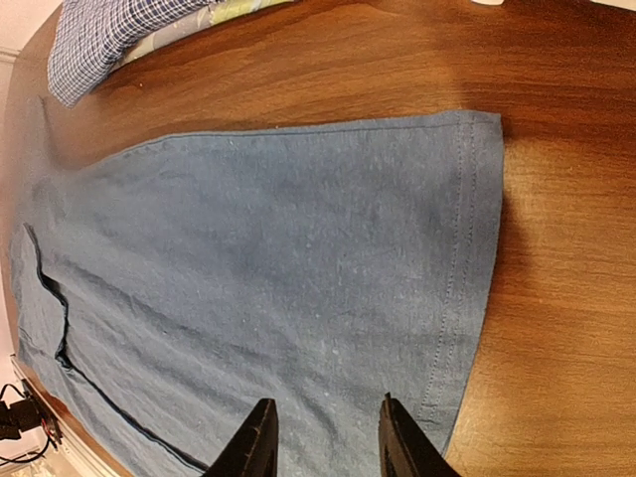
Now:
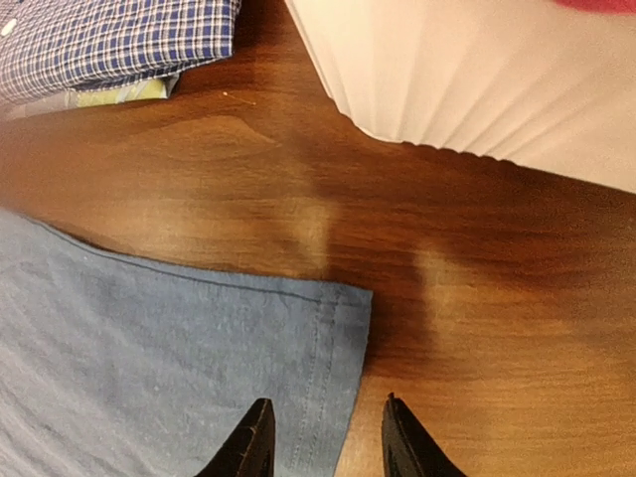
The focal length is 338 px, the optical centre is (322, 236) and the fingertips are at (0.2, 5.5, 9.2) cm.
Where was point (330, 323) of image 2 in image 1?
[470, 139]
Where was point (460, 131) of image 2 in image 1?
out of view
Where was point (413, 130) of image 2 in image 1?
out of view
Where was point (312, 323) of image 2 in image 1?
[455, 143]
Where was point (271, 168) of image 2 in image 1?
[401, 34]
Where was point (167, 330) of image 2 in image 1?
[319, 182]
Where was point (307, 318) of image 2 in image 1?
[450, 140]
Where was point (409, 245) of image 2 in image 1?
[525, 78]
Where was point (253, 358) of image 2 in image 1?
[404, 190]
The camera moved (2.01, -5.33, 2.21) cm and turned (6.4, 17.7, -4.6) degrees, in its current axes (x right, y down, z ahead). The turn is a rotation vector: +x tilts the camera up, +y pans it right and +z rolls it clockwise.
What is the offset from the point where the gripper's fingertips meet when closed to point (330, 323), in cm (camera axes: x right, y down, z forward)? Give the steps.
Match in image 1: (470, 139)
Lens distortion: large, but it mostly cancels out here
Corrected for the turn = (470, 139) rotated by (-6.4, -17.7, 4.6) degrees = (360, 192)
Parallax in y = 192 - 323 = -131 px
Pixels from centre = 192 - 236 = -44 px
Depth = (focal length × move down - pixels from centre × move ahead) / parallax = (338 × (-5.33) - (-44) × 2.21) / (-131) = (-1801.54 - (-97.24)) / (-131) = -1704.3 / (-131) = 13.0 cm
Right of the camera = (x - centre x) × depth / focal length = (330 - 322) × 13.0 / 338 = 0.3 cm
Down from the camera = (y - centre y) × depth / focal length = (323 - 236) × 13.0 / 338 = 3.3 cm
From the fingertips = (right, down, depth) - fingertips = (0.3, 3.3, 13.0) - (0.2, 5.5, 9.2) = (0.1, -2.2, 3.8) cm
Would the fingertips close on that exact spot? no
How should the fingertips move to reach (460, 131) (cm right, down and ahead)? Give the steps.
Match in image 1: out of view, so can't triangulate
Depth by eye ≈ 10.0 cm
Right of the camera ≈ 4.5 cm
Down from the camera ≈ -3.4 cm
From the fingertips = (right, down, depth) - fingertips = (4.5, -3.4, 10.0) - (0.2, 5.5, 9.2) = (4.3, -8.9, 0.8) cm
Would the fingertips close on that exact spot? no
